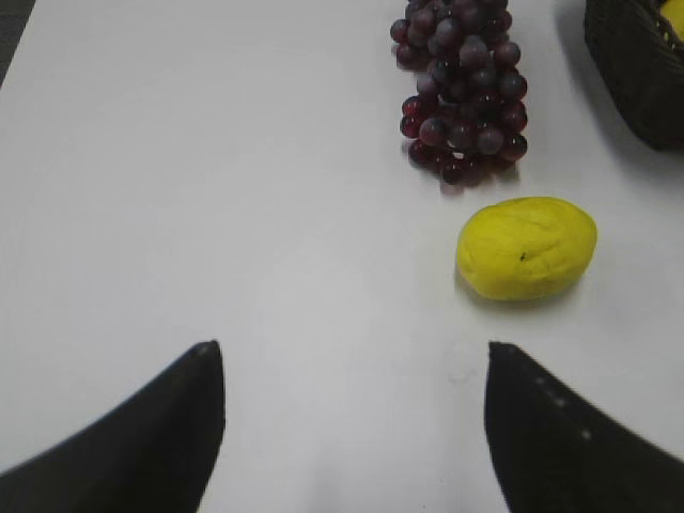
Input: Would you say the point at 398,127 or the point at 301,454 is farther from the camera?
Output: point at 398,127
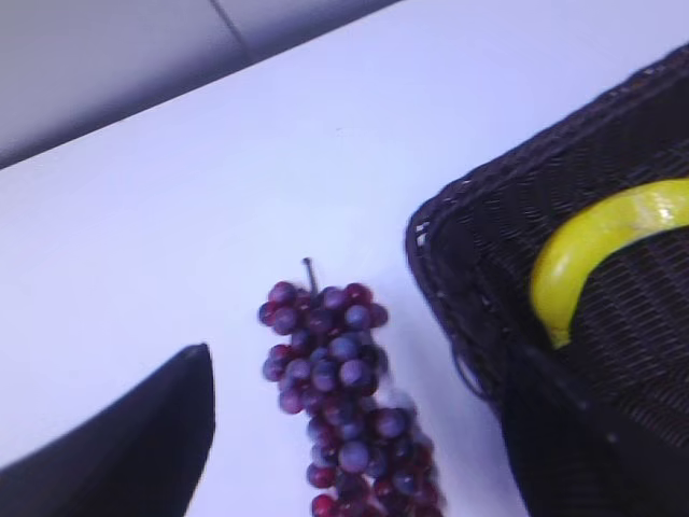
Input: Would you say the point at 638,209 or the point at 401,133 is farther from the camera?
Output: point at 401,133
